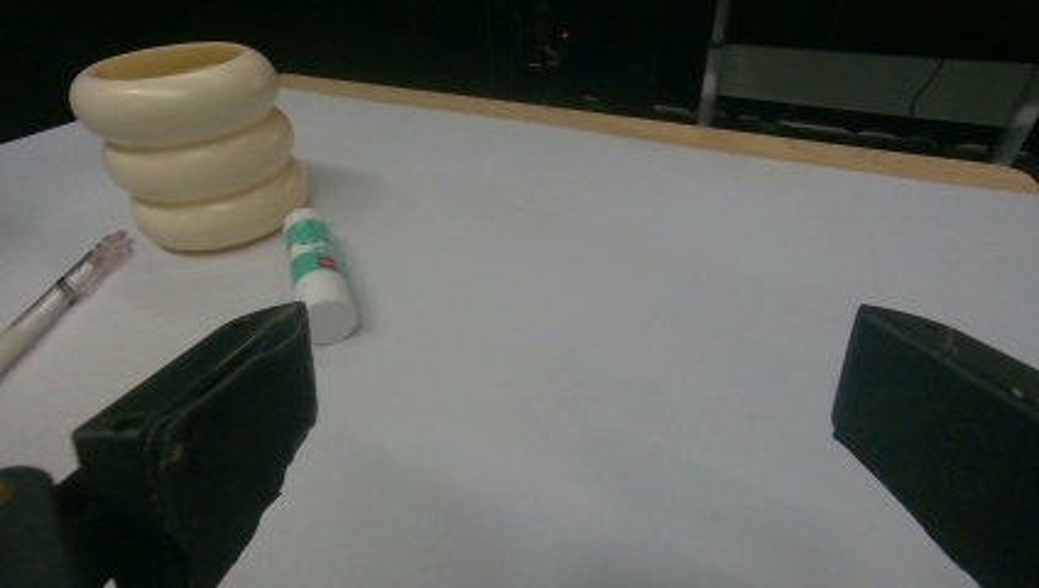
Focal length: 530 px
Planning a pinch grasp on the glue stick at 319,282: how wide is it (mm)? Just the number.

21

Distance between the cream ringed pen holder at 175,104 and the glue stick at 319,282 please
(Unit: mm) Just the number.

120

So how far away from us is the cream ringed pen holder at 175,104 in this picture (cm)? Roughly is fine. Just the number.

26

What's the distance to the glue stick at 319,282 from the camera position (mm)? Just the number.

246

